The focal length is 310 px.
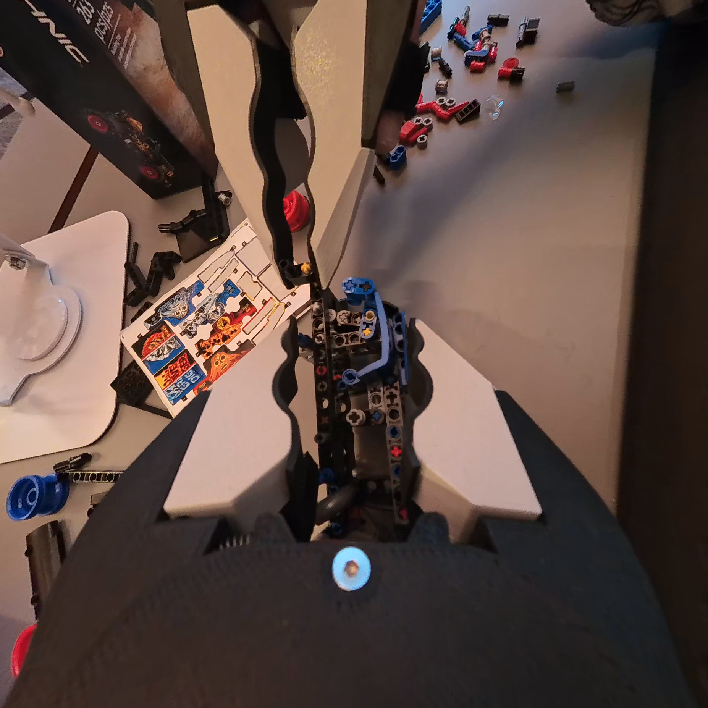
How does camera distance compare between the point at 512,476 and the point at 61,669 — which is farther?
the point at 512,476

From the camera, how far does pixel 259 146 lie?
12.6 cm

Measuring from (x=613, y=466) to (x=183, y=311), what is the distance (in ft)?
0.99

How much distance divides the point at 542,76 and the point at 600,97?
44mm

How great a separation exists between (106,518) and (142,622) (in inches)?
0.99

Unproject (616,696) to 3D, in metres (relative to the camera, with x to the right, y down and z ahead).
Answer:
(0.032, 0.042, 0.037)

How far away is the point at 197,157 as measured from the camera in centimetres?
26.4

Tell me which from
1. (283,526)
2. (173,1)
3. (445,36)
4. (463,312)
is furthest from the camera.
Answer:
(445,36)

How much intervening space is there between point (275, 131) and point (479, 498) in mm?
167

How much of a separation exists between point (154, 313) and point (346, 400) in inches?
7.89

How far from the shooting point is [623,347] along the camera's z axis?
0.555 ft

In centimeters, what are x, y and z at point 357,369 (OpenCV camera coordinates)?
(0.2, 0.8, 14.8)

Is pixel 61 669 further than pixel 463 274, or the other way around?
pixel 463 274

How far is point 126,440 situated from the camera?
23.6 cm

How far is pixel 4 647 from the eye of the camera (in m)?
0.22

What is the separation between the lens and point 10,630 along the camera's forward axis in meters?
0.22

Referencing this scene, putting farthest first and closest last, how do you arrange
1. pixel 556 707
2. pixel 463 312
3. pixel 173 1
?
1. pixel 463 312
2. pixel 173 1
3. pixel 556 707

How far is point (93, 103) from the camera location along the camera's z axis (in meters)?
0.22

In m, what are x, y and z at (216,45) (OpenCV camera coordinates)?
(-0.049, -0.110, 0.110)

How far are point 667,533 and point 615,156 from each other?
21.6 centimetres

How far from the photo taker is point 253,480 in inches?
2.60

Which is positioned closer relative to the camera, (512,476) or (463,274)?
(512,476)

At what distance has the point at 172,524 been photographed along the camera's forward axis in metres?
0.06
